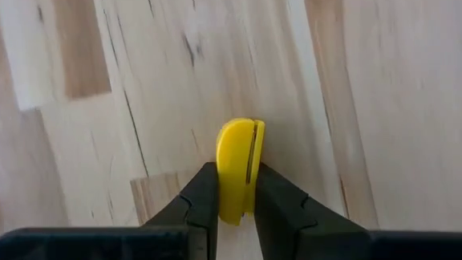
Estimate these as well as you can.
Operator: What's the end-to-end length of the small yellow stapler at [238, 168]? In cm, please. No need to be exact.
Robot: 4 centimetres
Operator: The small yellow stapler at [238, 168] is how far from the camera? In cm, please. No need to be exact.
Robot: 9 centimetres
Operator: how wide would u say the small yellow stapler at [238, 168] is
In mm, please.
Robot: 15 millimetres
